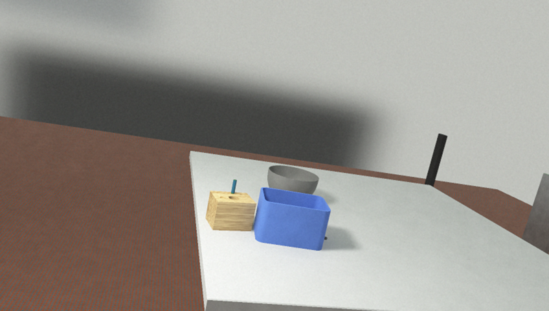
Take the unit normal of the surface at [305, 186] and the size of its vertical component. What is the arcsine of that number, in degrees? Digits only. 5
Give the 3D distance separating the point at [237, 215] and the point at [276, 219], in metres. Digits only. 0.105
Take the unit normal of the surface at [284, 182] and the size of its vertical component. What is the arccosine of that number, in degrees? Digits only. 86
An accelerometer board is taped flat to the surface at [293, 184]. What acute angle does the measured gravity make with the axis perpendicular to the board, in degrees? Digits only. 86
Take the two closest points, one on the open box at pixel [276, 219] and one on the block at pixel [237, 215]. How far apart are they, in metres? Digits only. 0.008
